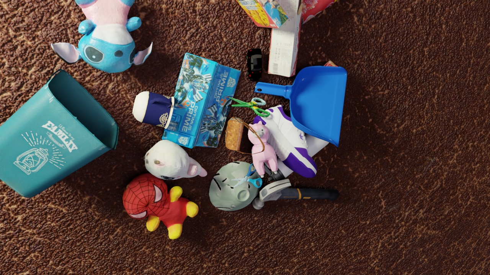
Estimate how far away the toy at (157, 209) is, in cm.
98.0
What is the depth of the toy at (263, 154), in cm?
101.3
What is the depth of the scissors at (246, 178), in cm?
105.1
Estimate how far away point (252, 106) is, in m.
0.996
